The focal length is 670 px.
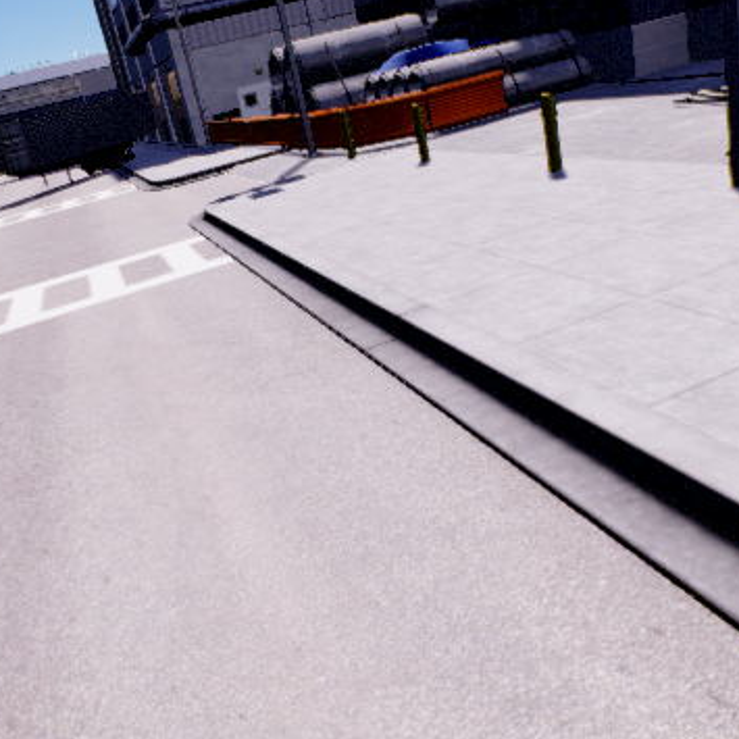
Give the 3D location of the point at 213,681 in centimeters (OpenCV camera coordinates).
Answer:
(-77, 147, 336)

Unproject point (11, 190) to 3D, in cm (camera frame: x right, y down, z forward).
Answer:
(-2240, -1117, 3775)

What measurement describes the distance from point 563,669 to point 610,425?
1.51 m

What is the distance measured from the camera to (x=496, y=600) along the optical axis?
3.58m

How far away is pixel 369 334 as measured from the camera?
6656 millimetres

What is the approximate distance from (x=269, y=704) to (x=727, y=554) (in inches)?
87.7

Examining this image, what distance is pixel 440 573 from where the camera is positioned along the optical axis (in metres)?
3.79

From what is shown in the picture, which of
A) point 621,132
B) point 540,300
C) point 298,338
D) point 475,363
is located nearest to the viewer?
point 475,363

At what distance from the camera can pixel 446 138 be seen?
17.5 m

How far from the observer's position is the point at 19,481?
17.5ft

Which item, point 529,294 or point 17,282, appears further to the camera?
point 17,282

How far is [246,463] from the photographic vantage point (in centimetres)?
504

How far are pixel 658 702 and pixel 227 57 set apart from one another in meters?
36.9

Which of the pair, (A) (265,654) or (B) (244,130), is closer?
(A) (265,654)

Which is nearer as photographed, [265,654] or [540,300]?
[265,654]

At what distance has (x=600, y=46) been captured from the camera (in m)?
20.8

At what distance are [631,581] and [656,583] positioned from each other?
4.1 inches

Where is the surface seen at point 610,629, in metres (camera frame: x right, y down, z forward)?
(1.03, 1.11, 3.35)

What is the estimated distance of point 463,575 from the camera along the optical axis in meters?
3.75

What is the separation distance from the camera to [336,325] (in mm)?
7013

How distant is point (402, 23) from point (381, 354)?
23471 millimetres

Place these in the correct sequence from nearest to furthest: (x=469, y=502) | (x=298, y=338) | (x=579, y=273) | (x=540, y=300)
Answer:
1. (x=469, y=502)
2. (x=540, y=300)
3. (x=579, y=273)
4. (x=298, y=338)

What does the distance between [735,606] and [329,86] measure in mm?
23942
